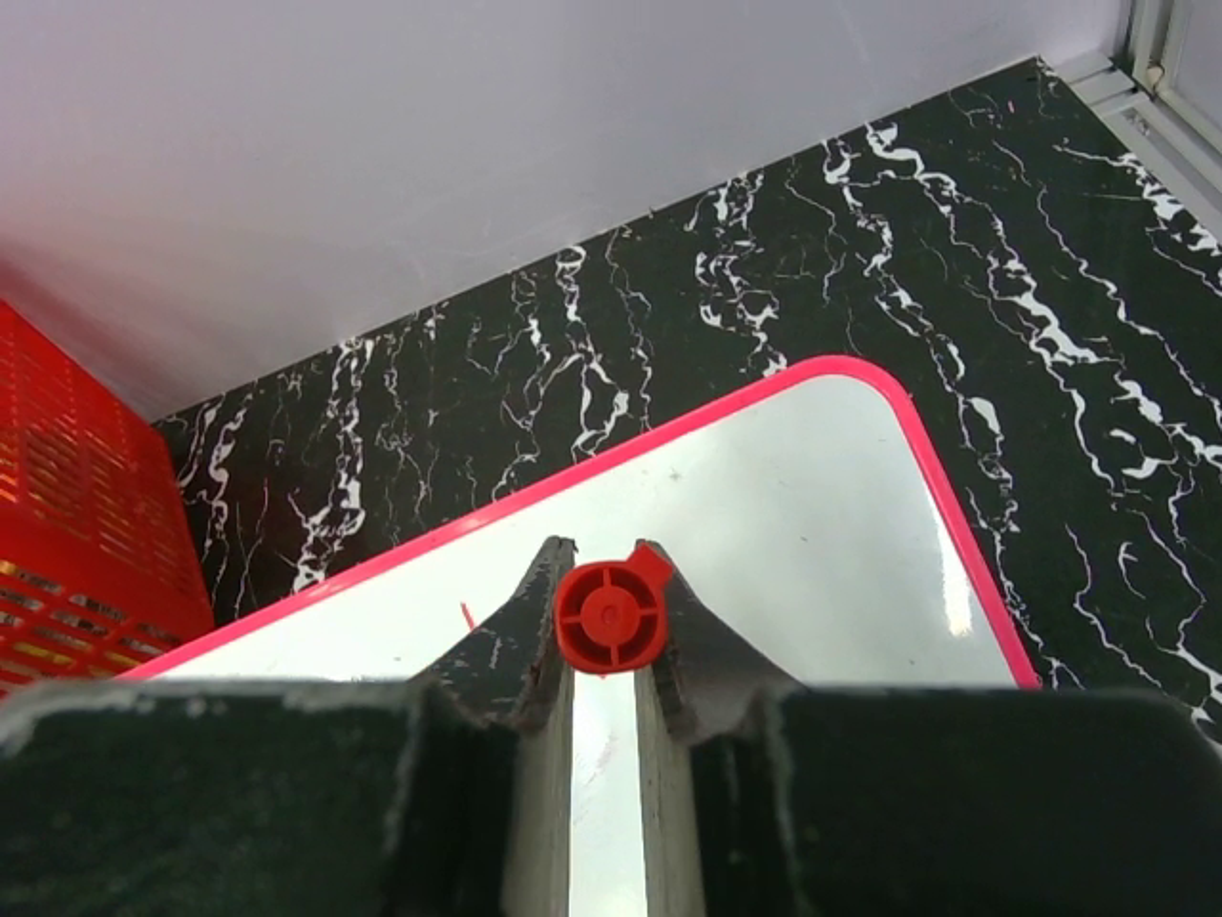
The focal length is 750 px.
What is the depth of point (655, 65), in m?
0.512
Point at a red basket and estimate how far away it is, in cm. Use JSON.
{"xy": [104, 593], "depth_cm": 45.7}
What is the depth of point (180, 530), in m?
0.588
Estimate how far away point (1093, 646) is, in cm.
32.9
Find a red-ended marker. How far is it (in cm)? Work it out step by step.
Pixel: (608, 610)
Opposite edges: (554, 609), (665, 609)
Apparent size = 665 - 554 = 111 px
Actual size ≈ 1.5 cm
Depth = focal length * actual size / apparent size = 750 * 1.5 / 111 = 10.1 cm
